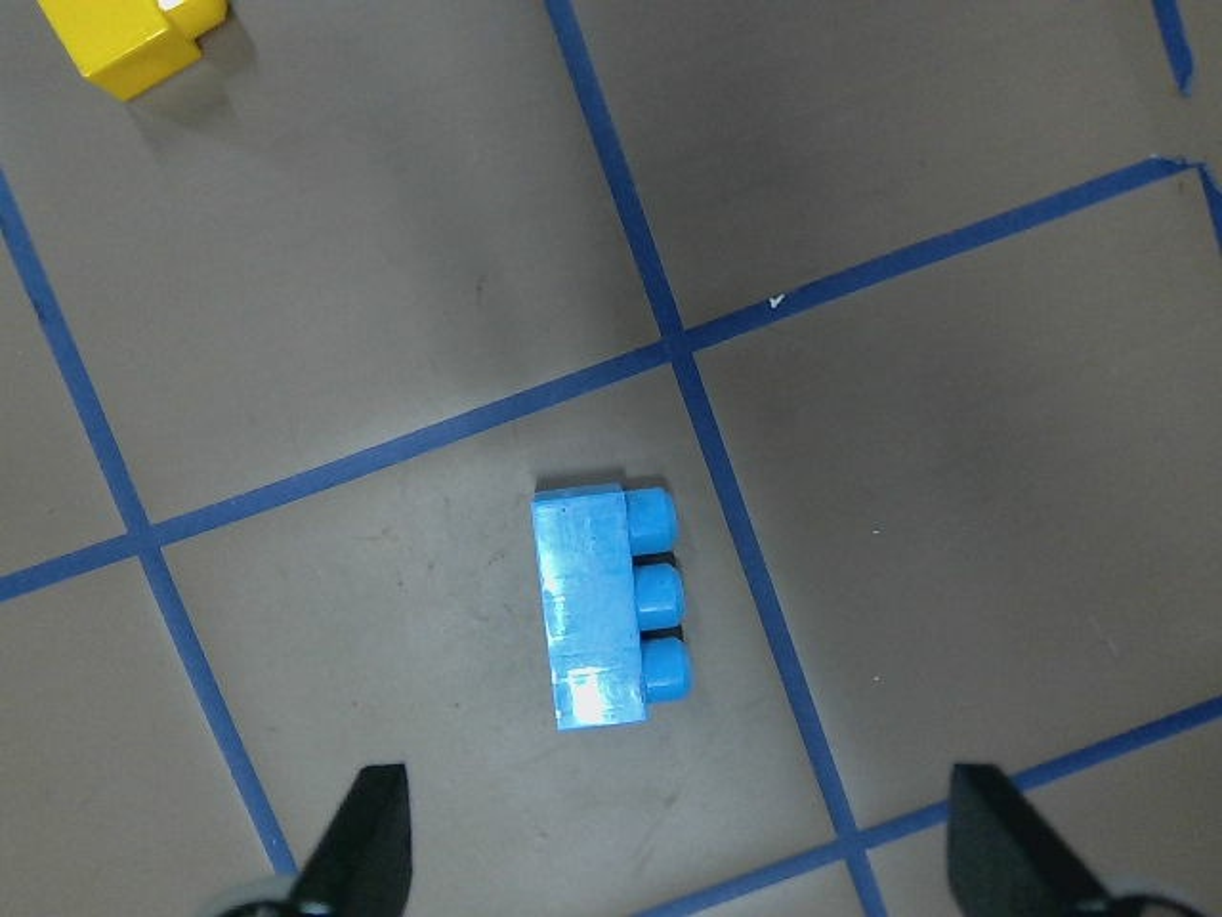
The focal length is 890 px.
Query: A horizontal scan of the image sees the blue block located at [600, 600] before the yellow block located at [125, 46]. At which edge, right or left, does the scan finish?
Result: left
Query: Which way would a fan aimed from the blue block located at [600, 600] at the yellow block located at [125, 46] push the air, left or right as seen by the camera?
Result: left
